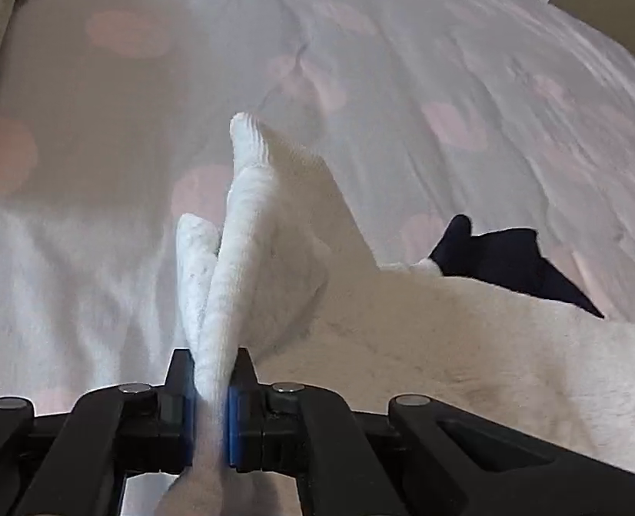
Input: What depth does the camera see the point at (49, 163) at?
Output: 295 mm
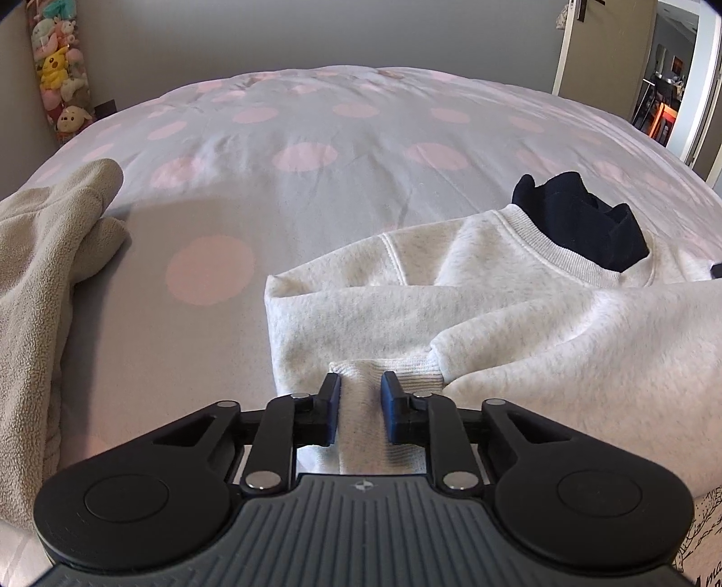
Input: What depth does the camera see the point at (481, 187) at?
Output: 317 mm
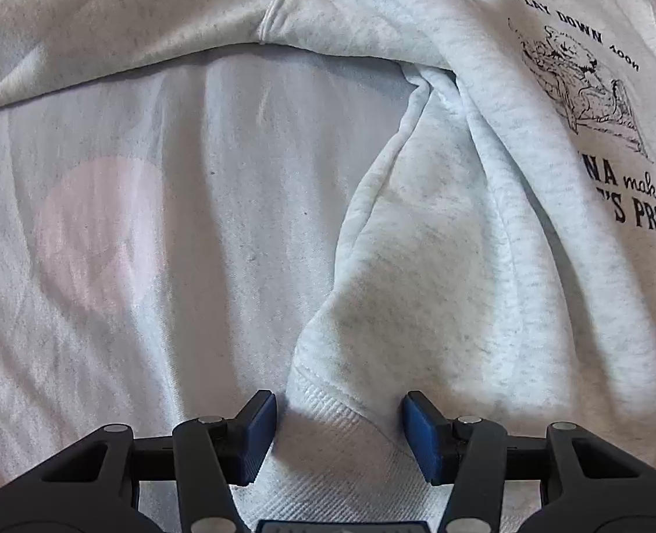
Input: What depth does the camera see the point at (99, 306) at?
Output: 155 mm
